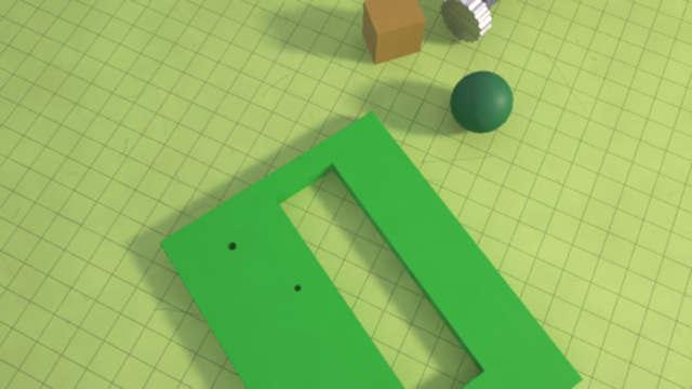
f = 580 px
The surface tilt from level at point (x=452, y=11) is 90°.
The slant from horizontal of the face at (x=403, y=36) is 90°.
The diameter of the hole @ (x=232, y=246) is 6 mm.
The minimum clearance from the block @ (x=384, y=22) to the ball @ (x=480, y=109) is 46 mm.
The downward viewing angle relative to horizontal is 70°.
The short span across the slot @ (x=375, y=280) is 45 mm.
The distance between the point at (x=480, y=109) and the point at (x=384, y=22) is 92 mm.
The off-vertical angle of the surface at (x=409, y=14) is 90°.
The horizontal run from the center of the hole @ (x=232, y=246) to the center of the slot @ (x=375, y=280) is 95 mm.
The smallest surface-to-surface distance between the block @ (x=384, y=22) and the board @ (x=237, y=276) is 46 mm.
